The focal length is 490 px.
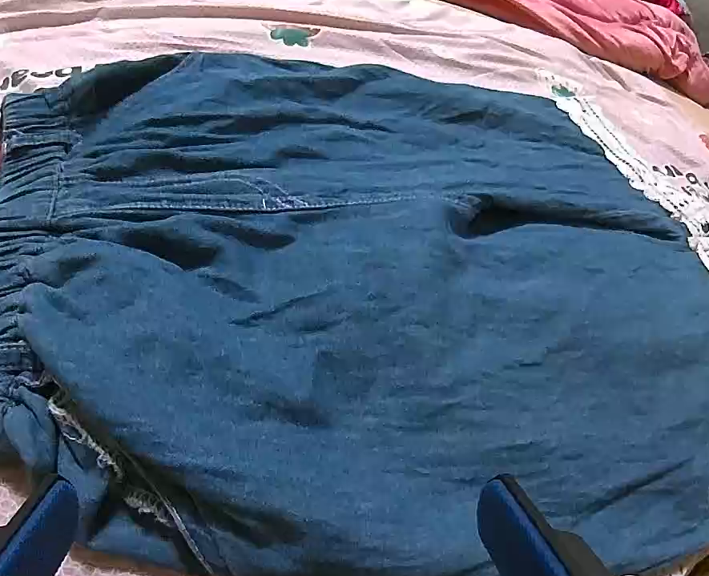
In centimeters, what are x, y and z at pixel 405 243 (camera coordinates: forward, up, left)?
(20.6, 1.9, -2.2)

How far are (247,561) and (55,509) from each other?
0.057 m

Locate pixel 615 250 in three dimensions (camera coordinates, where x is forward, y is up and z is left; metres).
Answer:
(0.274, 0.027, -0.161)

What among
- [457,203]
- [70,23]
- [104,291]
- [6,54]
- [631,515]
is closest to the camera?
[104,291]

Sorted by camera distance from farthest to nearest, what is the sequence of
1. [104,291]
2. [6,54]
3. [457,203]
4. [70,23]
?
[70,23], [6,54], [457,203], [104,291]

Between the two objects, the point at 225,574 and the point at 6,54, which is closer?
the point at 225,574

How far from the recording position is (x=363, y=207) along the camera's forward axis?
22.3 centimetres

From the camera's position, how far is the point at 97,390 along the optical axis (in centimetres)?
11.9

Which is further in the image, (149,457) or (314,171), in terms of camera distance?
(314,171)

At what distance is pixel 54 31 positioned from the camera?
1.178 feet

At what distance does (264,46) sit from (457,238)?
277 millimetres

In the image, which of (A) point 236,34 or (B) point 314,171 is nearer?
(B) point 314,171

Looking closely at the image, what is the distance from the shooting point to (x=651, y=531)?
0.547 feet

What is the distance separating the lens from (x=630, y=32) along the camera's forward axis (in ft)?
2.839

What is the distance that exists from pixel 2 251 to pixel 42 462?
3.44 inches

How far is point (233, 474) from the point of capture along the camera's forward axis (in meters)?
0.120

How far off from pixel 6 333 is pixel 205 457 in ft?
0.260

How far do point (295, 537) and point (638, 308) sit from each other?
214 millimetres

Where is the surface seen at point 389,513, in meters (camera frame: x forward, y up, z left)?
(0.136, -0.066, -0.012)

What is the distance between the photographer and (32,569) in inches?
2.71

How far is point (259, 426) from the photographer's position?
0.138 m

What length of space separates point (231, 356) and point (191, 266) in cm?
5.2

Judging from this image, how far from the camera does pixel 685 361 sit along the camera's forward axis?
22.2cm
